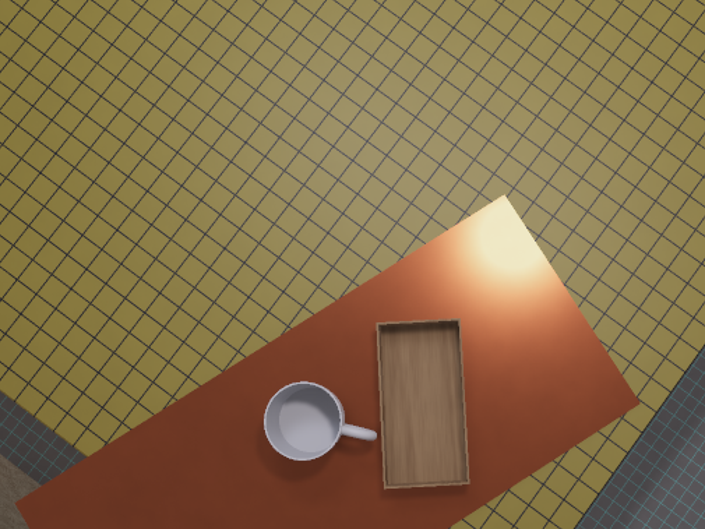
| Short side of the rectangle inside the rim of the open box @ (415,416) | 9 cm |
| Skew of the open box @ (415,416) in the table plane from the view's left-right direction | 88 deg |
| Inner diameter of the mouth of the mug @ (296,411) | 8 cm |
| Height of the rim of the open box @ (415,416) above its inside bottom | 3 cm |
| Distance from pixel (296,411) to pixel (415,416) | 13 cm |
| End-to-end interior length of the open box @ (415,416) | 17 cm |
